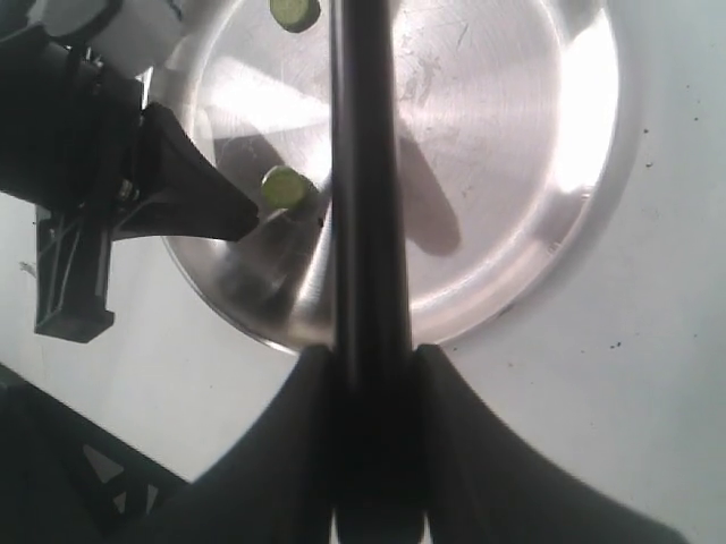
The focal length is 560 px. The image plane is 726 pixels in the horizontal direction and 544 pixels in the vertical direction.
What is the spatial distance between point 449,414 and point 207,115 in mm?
294

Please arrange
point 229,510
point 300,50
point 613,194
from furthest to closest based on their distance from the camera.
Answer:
point 300,50 > point 613,194 > point 229,510

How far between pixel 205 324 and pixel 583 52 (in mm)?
251

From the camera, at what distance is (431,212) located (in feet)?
0.94

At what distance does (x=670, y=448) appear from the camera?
0.24m

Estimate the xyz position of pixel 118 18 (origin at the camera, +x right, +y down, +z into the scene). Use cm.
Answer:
(-9.1, -8.6, 21.1)

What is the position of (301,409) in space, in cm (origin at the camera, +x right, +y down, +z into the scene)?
(-1.0, 2.7, 9.5)

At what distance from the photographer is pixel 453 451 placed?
0.271 feet

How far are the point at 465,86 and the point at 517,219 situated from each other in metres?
0.07

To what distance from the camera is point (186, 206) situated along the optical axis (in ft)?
0.85

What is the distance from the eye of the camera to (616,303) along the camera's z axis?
255 mm

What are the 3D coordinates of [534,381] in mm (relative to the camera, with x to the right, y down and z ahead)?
(81, 63, 265)

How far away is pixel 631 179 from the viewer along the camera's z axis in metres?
0.26

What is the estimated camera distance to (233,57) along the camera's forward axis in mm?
338

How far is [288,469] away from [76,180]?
18.4 cm

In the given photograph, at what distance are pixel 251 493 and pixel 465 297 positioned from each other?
8.44 inches

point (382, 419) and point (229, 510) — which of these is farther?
point (382, 419)

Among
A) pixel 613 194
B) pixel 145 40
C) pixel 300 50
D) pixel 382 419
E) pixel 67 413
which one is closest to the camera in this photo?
pixel 382 419

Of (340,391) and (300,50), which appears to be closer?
(340,391)

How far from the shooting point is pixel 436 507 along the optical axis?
0.305 ft

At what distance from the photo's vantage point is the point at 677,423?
24.3 cm

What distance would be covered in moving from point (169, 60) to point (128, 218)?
0.14m

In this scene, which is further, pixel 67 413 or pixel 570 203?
pixel 67 413
